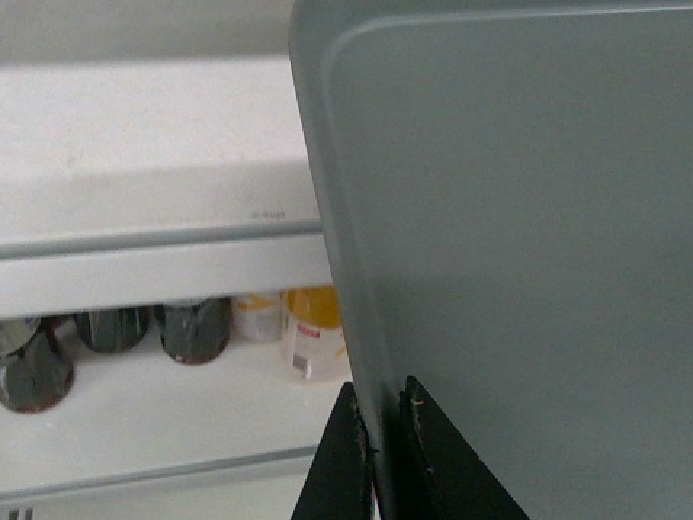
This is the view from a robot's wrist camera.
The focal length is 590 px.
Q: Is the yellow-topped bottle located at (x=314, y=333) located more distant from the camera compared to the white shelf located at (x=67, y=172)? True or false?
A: True.
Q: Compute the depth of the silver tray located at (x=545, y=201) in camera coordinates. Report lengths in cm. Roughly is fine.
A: Approx. 13 cm.
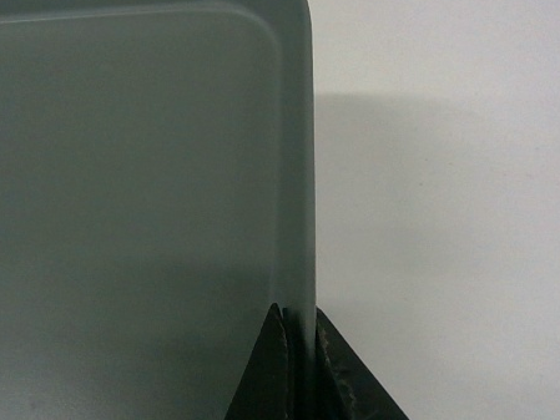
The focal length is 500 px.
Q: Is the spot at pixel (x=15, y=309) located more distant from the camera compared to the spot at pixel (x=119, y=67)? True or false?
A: False.
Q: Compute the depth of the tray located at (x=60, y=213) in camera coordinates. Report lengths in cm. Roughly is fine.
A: Approx. 12 cm.
